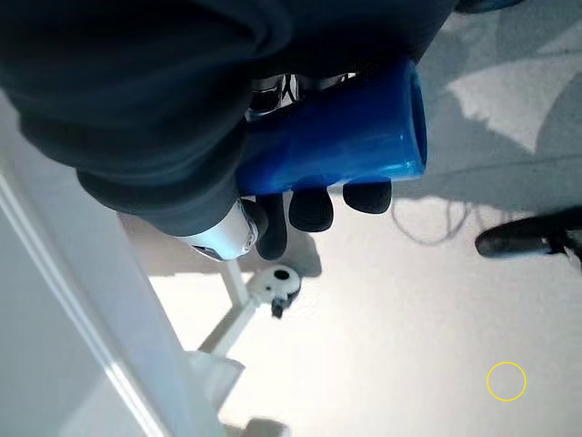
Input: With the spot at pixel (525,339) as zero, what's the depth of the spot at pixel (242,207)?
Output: Roughly -21.0 inches
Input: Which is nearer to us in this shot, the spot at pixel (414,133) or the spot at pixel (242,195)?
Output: The spot at pixel (414,133)
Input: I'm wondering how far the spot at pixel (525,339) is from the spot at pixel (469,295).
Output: Roughly 6.2 inches
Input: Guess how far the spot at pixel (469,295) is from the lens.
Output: Roughly 25.7 inches
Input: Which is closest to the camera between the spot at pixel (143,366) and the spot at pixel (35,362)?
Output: The spot at pixel (35,362)
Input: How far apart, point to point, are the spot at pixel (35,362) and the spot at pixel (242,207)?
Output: Roughly 4.9 inches
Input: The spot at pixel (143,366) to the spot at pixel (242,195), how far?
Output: Roughly 5.5 inches
